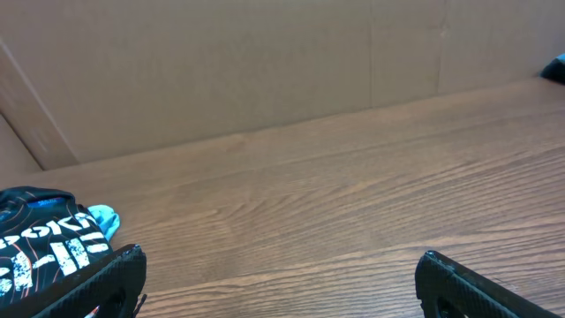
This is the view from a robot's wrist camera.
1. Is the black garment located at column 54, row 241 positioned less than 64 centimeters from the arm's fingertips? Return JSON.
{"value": true}
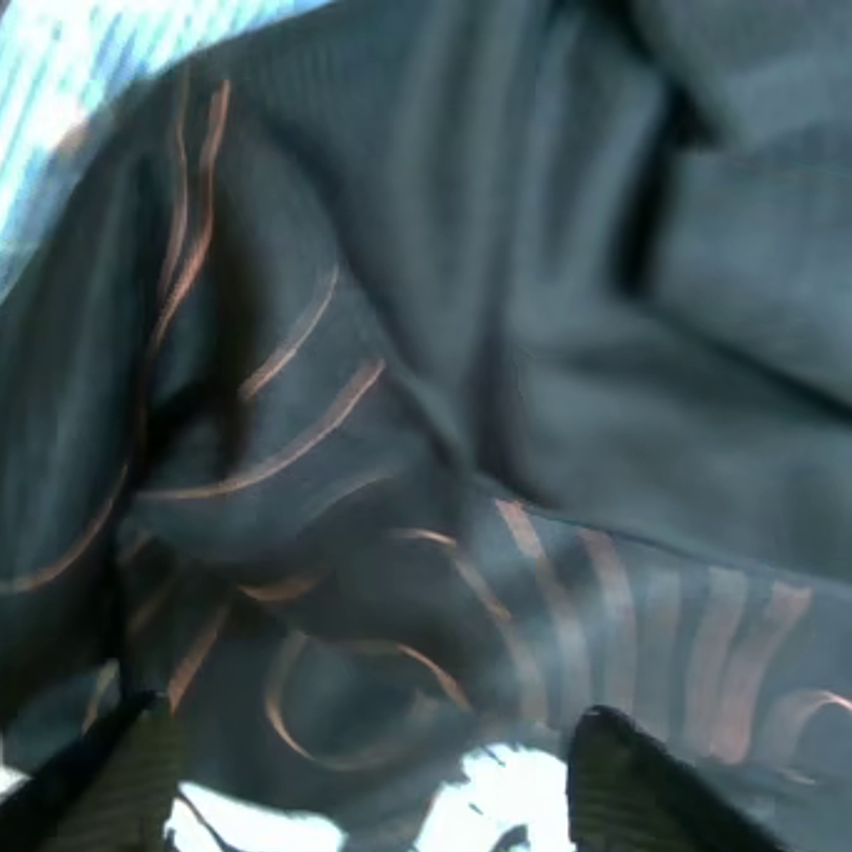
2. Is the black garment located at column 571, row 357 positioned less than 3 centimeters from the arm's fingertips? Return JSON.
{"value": false}
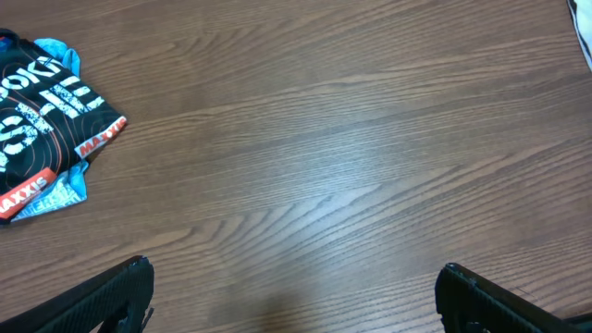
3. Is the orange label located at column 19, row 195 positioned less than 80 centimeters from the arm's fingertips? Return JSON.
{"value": true}
